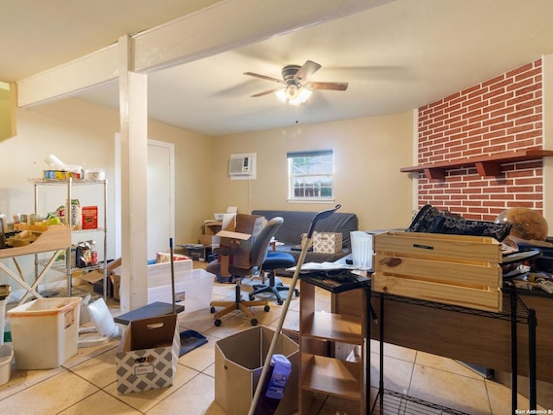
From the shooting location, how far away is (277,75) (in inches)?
111

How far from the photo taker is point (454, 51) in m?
2.31

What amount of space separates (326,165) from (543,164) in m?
2.79

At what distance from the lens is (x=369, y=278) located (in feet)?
4.30

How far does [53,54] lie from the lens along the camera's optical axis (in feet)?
8.40

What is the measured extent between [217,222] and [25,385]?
362 centimetres

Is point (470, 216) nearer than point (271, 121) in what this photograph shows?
Yes

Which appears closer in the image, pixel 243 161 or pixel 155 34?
pixel 155 34

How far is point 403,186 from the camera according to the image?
4008 millimetres

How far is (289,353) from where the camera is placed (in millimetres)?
1566

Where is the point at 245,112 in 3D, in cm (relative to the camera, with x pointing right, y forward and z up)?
(-44, 408, 138)

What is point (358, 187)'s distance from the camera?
4368 mm

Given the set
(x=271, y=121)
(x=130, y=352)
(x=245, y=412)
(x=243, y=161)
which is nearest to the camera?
(x=245, y=412)

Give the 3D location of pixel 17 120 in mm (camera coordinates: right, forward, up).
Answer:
(-2850, 3217, 968)

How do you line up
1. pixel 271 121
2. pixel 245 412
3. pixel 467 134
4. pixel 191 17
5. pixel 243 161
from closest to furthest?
pixel 245 412 < pixel 191 17 < pixel 467 134 < pixel 271 121 < pixel 243 161

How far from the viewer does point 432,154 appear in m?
3.64

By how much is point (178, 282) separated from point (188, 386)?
111cm

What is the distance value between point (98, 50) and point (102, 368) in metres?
2.50

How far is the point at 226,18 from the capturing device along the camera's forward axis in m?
1.81

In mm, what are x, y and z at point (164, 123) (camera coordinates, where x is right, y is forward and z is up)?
(-1876, 4809, 1412)

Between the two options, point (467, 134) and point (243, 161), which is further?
point (243, 161)

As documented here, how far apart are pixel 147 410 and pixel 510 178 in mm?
3511

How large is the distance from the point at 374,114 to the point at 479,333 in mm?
3543
